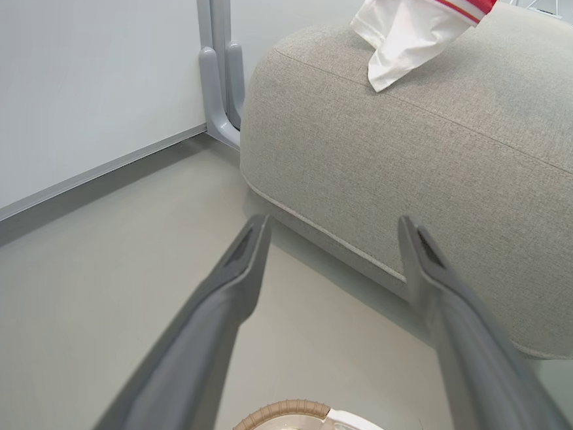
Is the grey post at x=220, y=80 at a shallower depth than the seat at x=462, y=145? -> No
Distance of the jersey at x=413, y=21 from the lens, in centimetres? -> 32.0cm
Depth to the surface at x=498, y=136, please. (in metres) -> 0.298m
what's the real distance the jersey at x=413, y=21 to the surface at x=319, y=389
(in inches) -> 18.3in
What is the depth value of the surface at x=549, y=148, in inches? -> 11.1in
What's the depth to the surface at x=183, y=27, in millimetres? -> 584mm
